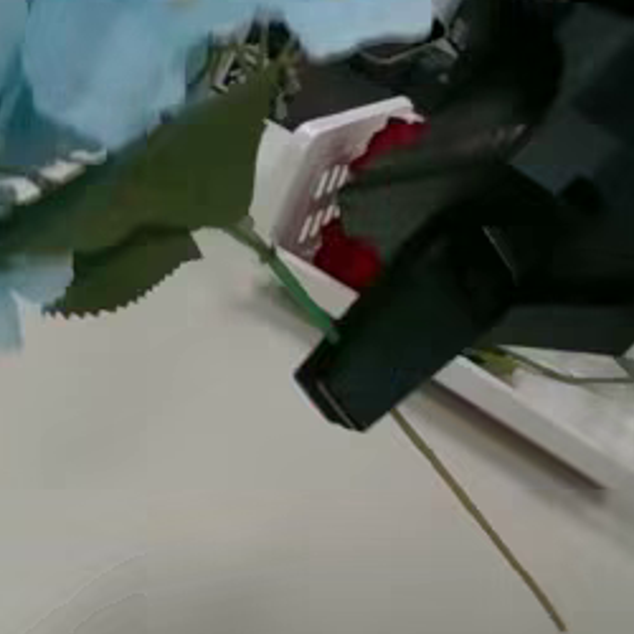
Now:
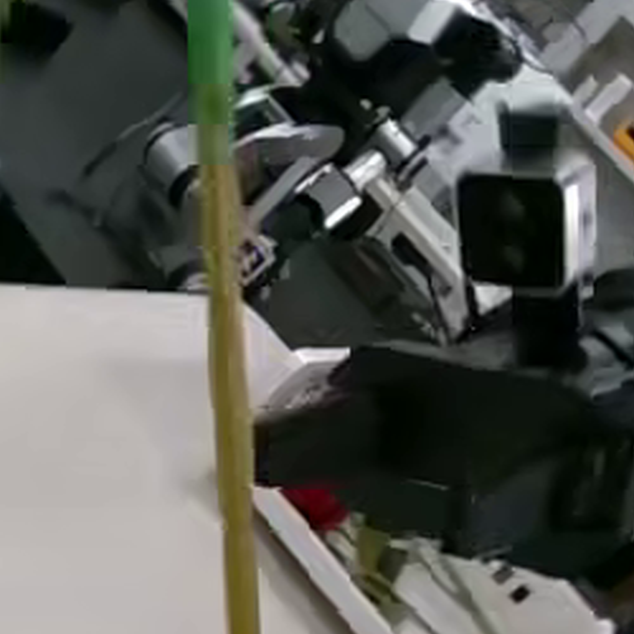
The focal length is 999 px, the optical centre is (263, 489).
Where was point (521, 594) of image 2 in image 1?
out of view
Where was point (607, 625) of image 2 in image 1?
out of view
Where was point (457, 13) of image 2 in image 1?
out of view
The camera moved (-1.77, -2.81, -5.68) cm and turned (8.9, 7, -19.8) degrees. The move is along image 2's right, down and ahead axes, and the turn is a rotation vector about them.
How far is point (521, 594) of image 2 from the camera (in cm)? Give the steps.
Match in image 1: out of view, so can't triangulate
Estimated depth ≈ 99.5 cm
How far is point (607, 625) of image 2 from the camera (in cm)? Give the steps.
Match in image 1: out of view, so can't triangulate
Estimated depth ≈ 94.9 cm
